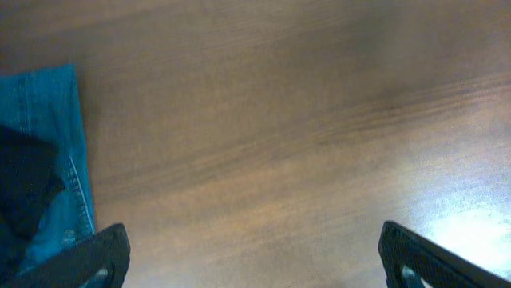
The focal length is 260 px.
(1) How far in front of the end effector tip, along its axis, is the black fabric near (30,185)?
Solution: About 16.5 centimetres, forward only.
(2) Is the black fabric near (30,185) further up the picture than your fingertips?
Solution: Yes.
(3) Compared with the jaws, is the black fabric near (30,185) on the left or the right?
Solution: Left for the black fabric near (30,185).
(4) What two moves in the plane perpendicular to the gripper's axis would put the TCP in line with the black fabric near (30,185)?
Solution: It's 25.1 centimetres to the left and 9.4 centimetres down.
